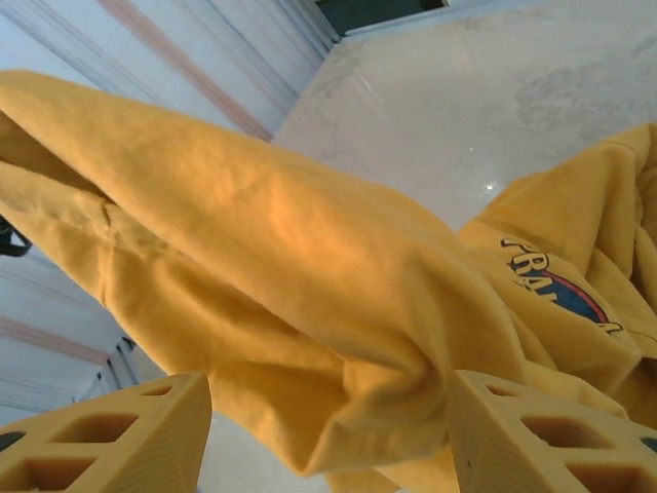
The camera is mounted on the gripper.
What's the camera's distance to pixel (558, 82)? -> Maybe 0.416 metres.
Report the depth value at pixel (47, 40). -> That's 0.588 metres.
Need to know the nearer one: pixel (119, 417) or pixel (452, 137). -> Pixel (119, 417).
Which is closer to where the photo was taken from, pixel (267, 127) or pixel (553, 196)? -> Going with pixel (553, 196).
What's the range from the camera to pixel (39, 441)? -> Around 0.063 metres.
Could you tell me how far apart pixel (47, 40) and pixel (452, 137) really are? -> About 0.594 metres, straight-line.
If you measured straight from pixel (267, 127) to pixel (558, 82) with a ruler, what would you get? -> Just about 0.554 metres.
